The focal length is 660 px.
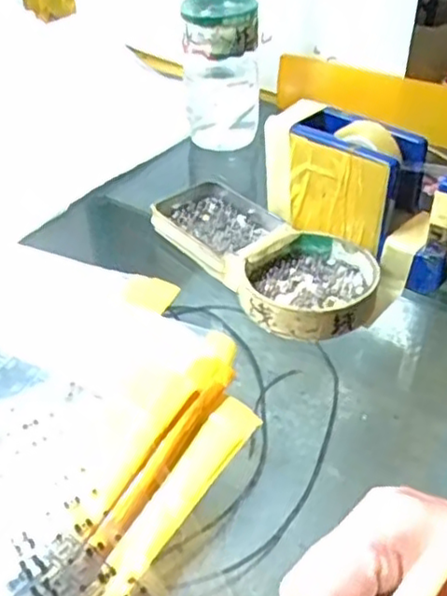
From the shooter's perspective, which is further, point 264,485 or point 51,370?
point 264,485

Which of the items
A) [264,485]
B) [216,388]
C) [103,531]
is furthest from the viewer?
[264,485]

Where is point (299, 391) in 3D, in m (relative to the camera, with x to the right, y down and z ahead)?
(0.066, 0.082, 0.581)

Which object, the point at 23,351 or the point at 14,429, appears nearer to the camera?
the point at 14,429

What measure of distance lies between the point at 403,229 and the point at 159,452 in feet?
0.728

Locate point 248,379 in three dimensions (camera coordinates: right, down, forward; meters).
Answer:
(0.022, 0.072, 0.587)

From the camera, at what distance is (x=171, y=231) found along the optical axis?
1.493 ft

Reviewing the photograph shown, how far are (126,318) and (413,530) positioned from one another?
19.9 centimetres

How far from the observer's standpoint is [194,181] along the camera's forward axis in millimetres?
607

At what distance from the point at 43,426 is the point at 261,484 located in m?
0.258

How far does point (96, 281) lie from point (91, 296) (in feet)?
0.069

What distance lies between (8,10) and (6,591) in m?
0.617

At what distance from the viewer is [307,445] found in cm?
53.3

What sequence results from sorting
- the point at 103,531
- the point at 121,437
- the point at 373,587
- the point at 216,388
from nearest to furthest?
the point at 373,587
the point at 103,531
the point at 121,437
the point at 216,388

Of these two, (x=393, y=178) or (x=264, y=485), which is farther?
(x=264, y=485)

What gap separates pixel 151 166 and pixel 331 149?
0.226 meters

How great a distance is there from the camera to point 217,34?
1.646ft

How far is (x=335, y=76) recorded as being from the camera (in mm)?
598

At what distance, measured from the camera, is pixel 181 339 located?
13.85 inches

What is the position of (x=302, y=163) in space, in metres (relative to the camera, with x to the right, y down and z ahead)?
(0.051, -0.086, 0.422)

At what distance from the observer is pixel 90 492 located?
27.2 cm

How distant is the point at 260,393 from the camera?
0.583 m

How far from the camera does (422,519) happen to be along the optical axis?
0.737 feet
